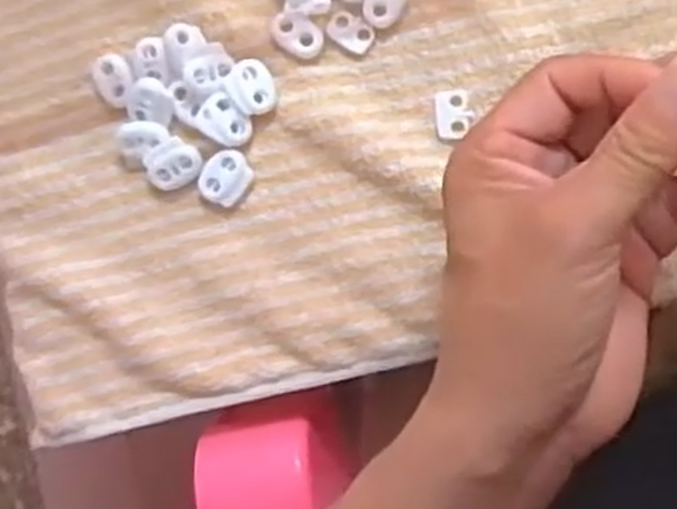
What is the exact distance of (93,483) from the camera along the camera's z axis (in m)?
0.922

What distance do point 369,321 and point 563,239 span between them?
12.1 centimetres

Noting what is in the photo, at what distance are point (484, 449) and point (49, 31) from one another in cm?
24.2

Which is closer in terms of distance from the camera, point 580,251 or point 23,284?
point 580,251

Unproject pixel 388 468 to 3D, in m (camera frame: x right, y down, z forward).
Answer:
(0.016, 0.068, 0.313)

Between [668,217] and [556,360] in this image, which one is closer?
[556,360]

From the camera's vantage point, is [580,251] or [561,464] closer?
[580,251]

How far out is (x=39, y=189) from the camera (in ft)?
1.292

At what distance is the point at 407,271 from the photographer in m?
0.370

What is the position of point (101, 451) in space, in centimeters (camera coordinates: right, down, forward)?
(-22.4, 18.5, 92.5)

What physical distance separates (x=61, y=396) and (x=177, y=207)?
90 millimetres

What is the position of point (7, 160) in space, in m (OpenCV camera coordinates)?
(-0.136, -0.039, 0.391)

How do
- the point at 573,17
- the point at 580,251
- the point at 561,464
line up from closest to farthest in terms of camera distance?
the point at 580,251, the point at 561,464, the point at 573,17

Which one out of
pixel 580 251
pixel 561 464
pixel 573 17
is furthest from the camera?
pixel 573 17

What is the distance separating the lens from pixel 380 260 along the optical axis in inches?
14.58

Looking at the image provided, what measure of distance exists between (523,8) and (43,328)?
0.231 m

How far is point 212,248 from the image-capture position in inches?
15.09

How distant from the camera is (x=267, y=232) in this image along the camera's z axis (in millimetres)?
380

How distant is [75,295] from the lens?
1.273 ft

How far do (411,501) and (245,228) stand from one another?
0.429 feet

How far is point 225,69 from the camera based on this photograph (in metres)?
0.373

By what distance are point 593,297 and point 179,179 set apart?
178 mm

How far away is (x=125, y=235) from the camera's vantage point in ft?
1.263
